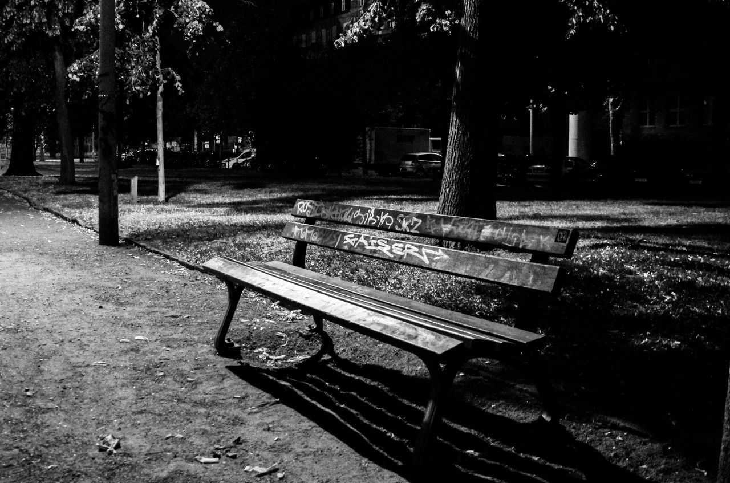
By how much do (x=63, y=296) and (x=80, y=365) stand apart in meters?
2.50

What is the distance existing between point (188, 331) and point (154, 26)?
1512 cm

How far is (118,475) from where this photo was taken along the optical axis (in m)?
3.44

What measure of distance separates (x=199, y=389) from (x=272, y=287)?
73cm

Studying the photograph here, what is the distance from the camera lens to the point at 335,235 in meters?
5.50

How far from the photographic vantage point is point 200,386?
473 cm

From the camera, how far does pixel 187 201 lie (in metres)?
21.0

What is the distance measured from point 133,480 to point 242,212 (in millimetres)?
13616

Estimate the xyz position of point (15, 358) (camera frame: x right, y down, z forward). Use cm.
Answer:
(-229, 76, 525)

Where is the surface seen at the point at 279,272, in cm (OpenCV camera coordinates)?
(-59, 22, 554)

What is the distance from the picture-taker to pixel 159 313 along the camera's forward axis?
6.70 meters

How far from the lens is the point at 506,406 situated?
4324 millimetres

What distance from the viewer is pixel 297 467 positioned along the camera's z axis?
139 inches

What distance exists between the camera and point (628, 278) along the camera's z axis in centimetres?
781

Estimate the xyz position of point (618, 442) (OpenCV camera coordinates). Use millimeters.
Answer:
(1197, 950, 3787)

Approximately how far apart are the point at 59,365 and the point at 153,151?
219ft

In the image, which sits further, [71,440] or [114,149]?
[114,149]

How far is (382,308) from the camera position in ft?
14.1

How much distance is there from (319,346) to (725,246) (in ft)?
24.2

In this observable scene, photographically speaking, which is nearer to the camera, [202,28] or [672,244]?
[672,244]

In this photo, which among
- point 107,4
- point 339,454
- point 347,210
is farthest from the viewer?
point 107,4

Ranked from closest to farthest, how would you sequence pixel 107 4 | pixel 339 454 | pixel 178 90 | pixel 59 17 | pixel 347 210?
pixel 339 454
pixel 347 210
pixel 107 4
pixel 178 90
pixel 59 17

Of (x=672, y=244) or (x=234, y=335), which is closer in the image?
(x=234, y=335)
